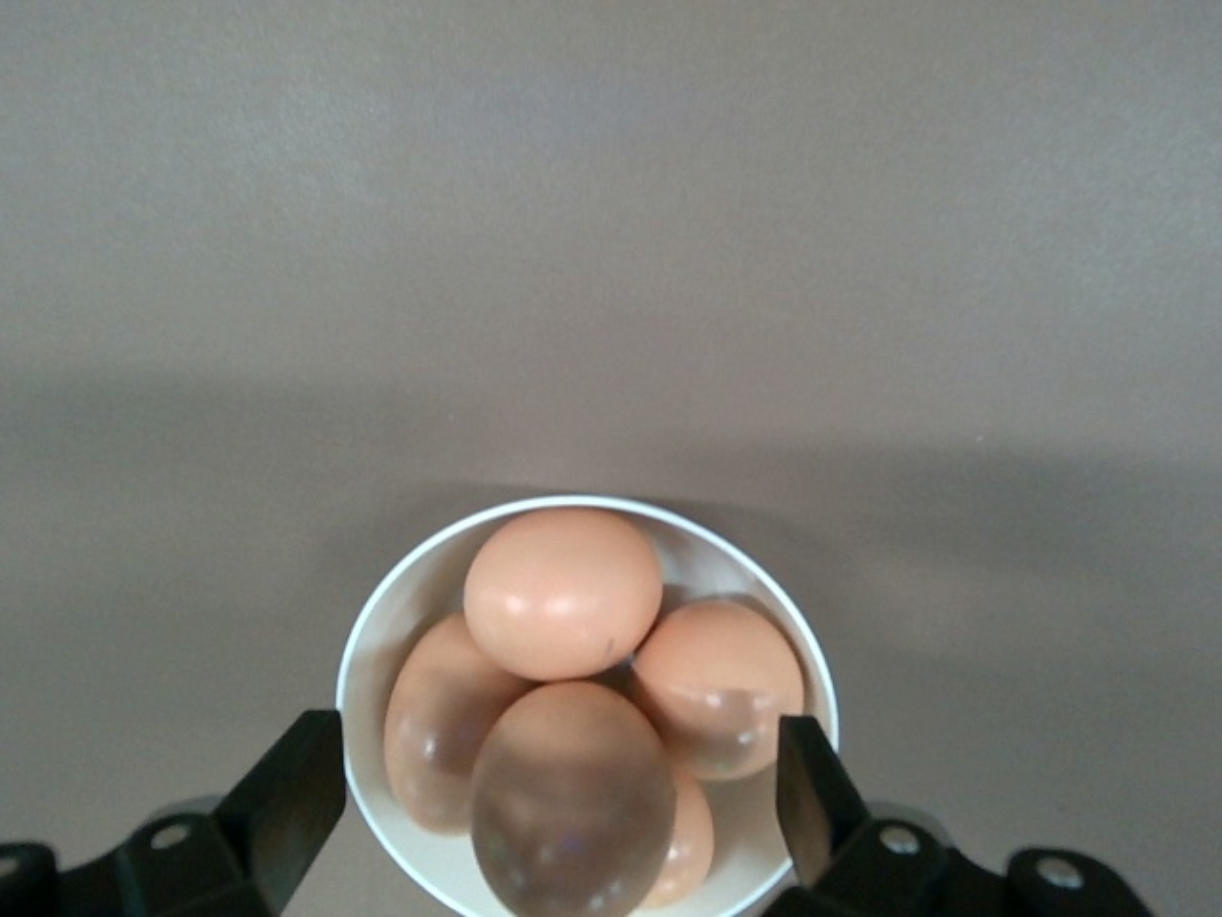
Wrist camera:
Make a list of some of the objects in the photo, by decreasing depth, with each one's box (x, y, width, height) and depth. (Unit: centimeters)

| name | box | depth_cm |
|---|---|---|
| white bowl | [336, 495, 502, 422] | 18.1 |
| brown egg | [384, 613, 151, 220] | 17.2 |
| brown egg | [642, 766, 72, 141] | 17.1 |
| brown egg | [634, 600, 170, 179] | 16.6 |
| brown egg | [464, 508, 199, 172] | 15.8 |
| brown egg | [472, 682, 204, 235] | 14.5 |

